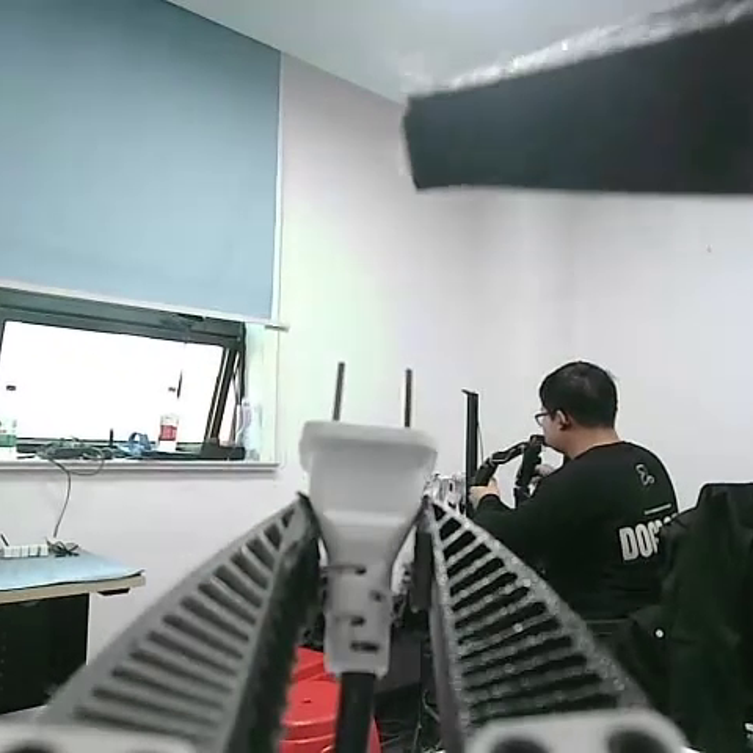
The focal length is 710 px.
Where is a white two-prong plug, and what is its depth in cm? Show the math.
Location: (366, 469)
Edges: (346, 671), (370, 426)
Span in the image = √((370 - 346)² + (671 - 426)²) = 246 px
Physical span ≈ 4.1 cm
Depth = focal length × physical span / span in the image = 710 × 4.1 / 246 = 11.8 cm
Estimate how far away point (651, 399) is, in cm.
244.6
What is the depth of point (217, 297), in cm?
217.9
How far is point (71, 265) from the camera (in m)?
1.911
